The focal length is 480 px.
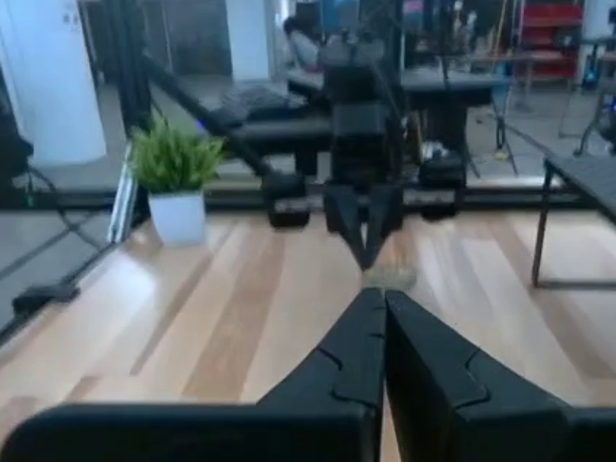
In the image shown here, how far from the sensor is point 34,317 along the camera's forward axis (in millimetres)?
477

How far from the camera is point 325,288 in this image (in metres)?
0.503

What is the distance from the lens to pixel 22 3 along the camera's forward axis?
10.850 ft

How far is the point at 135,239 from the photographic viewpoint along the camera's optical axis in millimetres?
650

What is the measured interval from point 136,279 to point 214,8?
12.732 feet

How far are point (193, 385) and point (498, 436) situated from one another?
361 mm

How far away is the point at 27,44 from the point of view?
338.8 cm

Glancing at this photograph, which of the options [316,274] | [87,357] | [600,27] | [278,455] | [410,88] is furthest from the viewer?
[600,27]

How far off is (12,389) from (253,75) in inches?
154.98

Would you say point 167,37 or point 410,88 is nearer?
point 410,88

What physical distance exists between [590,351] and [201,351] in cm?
32.6

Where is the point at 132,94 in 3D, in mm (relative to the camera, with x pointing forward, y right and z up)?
(662, -238, 186)

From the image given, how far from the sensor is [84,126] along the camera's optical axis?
142.50 inches

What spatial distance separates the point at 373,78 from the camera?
0.436m

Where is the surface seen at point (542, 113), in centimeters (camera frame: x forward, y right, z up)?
(420.7, 214.7, 108.0)

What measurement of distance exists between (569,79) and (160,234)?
179.17 inches

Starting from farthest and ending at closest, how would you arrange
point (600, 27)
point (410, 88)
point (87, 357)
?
point (600, 27), point (410, 88), point (87, 357)

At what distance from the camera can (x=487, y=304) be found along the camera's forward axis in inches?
17.87

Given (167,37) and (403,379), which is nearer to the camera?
(403,379)

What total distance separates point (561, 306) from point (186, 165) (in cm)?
44.6

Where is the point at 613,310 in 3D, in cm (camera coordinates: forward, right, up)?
(43.2, 29.1, -7.6)

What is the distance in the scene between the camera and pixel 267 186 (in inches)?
18.10
